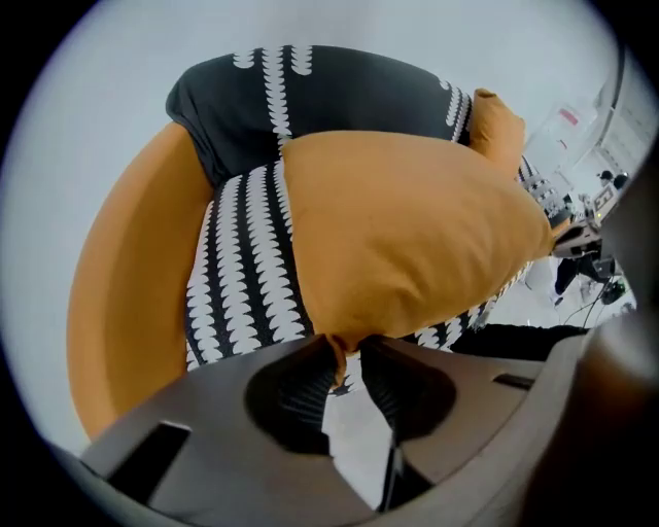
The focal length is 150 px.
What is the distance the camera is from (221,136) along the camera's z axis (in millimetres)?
256

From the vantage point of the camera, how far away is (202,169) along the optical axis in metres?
0.257
